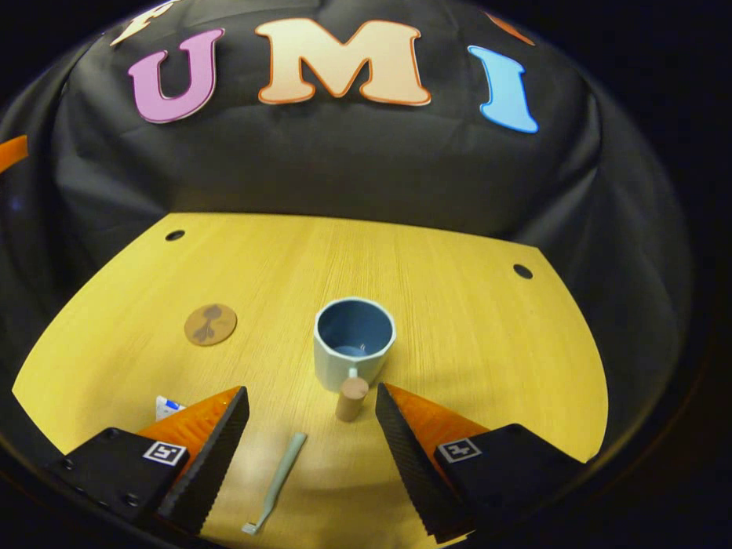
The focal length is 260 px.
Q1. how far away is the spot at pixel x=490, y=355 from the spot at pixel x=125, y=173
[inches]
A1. 34.5

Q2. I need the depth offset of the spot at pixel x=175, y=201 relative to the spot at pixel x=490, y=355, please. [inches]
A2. 6.3

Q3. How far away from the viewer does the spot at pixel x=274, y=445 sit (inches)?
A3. 7.8

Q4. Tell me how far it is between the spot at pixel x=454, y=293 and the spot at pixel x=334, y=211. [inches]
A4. 14.0

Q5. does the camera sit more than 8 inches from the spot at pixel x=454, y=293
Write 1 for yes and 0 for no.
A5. 1

